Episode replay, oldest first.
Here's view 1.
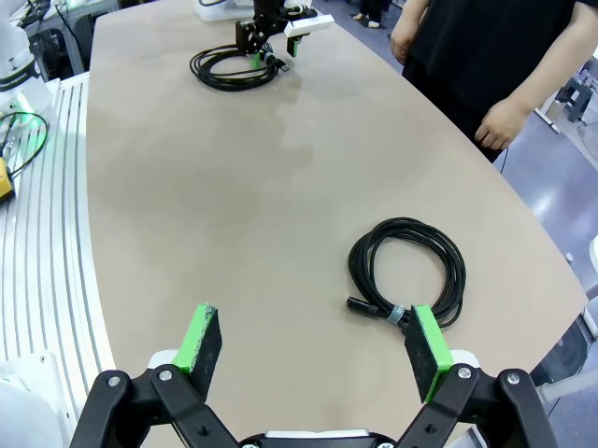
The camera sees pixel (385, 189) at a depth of 17.2 in.
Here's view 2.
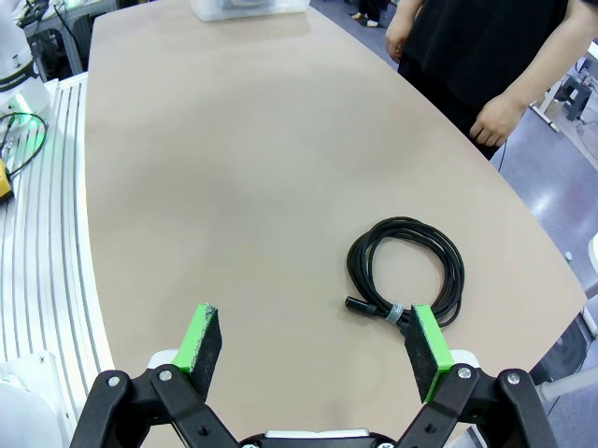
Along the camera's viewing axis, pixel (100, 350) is 16.2 in out.
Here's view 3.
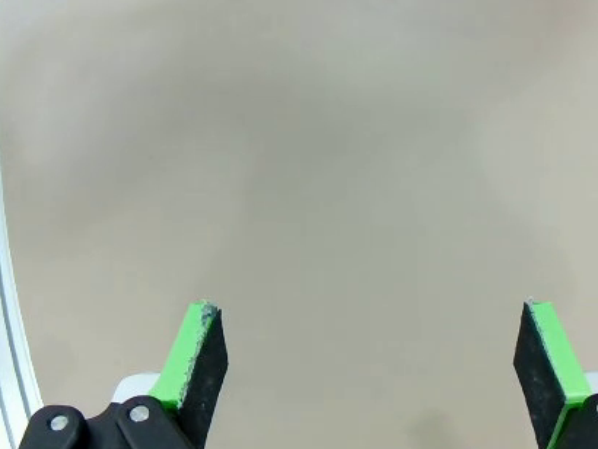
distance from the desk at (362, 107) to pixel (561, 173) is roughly 5.6 in
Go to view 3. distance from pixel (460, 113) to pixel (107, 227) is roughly 9.9 in
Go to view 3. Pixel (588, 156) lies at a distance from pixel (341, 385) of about 8.5 in.
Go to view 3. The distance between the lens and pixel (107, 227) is 13.4 in.
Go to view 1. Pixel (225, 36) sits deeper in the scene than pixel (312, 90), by 3.9 in.
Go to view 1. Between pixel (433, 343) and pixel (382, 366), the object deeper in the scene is pixel (382, 366).
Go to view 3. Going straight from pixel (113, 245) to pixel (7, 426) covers 10.3 in.
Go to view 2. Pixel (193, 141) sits 17.7 in from the camera.
